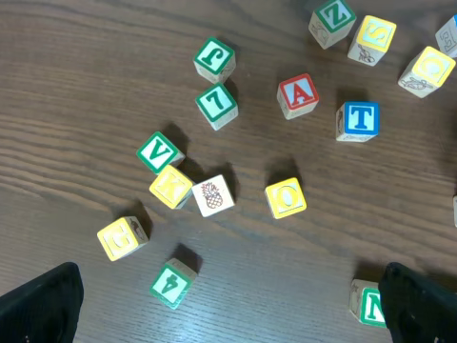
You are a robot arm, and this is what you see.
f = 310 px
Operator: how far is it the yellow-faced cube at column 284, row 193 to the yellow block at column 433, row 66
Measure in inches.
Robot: About 7.1 in
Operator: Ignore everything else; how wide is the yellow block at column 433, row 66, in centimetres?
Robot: About 3.0 cm
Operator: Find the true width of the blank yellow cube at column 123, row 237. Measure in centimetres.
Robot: About 3.7 cm
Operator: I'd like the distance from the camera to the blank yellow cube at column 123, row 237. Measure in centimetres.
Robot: About 28.0 cm
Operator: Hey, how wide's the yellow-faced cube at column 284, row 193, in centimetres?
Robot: About 3.1 cm
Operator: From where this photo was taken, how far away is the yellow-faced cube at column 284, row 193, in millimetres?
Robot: About 275 mm
